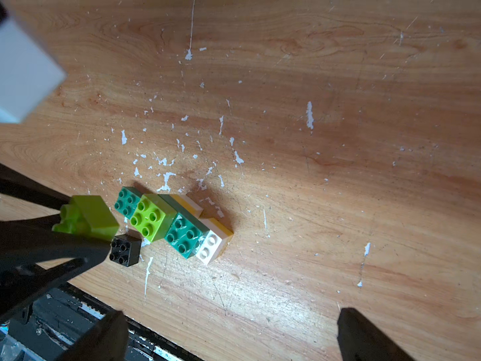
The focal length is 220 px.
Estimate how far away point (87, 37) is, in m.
0.352
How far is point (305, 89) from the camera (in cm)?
24.2
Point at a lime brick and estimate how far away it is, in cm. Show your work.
Location: (87, 219)
Edges: (83, 236), (91, 195)
Span in pixels = √((91 − 83)² + (236 − 195)²) = 42 px
Actual span ≈ 2.9 cm
Distance from the camera = focal length × actual span / span in pixels = 220 × 2.9 / 42 = 15.2 cm
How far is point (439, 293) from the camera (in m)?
0.200
